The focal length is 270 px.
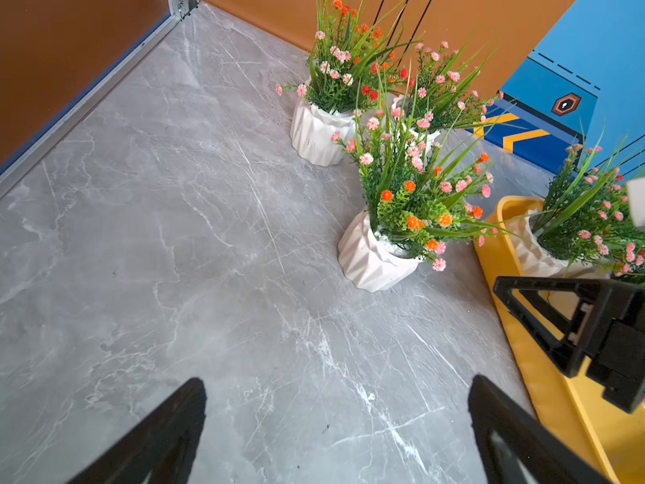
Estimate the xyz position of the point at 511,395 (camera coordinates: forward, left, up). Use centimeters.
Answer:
(32.8, -23.8, -18.0)

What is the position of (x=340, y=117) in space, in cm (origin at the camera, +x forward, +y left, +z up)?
(33.9, -2.4, 14.7)

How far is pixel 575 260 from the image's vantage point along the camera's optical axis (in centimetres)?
31.6

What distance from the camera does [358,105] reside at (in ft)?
0.940

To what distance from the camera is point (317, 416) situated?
26.6 centimetres

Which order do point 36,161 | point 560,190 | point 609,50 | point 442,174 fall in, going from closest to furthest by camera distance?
point 442,174 < point 36,161 < point 560,190 < point 609,50

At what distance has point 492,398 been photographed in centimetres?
8.4

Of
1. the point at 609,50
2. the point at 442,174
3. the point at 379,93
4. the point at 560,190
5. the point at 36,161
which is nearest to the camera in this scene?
the point at 442,174

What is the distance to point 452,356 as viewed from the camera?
32.9cm

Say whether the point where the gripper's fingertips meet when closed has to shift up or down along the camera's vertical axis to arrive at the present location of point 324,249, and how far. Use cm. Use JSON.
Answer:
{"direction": "up", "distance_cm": 4.0}

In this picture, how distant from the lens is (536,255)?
1.127ft

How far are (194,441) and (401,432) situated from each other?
0.259 m

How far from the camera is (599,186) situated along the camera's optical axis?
0.302 metres

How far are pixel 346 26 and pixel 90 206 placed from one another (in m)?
0.322

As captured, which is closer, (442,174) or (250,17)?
(442,174)

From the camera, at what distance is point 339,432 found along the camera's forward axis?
0.265m

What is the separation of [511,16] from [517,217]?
0.327 m

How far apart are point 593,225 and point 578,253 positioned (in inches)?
1.42

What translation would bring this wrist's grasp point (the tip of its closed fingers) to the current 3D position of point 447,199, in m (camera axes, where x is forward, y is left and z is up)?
(0.122, -0.097, 0.082)

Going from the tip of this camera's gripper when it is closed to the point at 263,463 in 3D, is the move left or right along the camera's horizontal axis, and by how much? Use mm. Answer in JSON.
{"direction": "left", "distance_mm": 56}

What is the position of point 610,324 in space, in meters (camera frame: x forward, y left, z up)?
(0.166, -0.190, -0.051)

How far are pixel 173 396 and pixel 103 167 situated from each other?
32.5cm

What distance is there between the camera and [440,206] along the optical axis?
203 millimetres

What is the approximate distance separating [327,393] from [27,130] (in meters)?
0.413

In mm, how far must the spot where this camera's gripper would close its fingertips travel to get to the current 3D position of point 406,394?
243

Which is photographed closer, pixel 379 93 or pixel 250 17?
pixel 379 93

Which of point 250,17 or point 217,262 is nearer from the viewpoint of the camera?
point 217,262
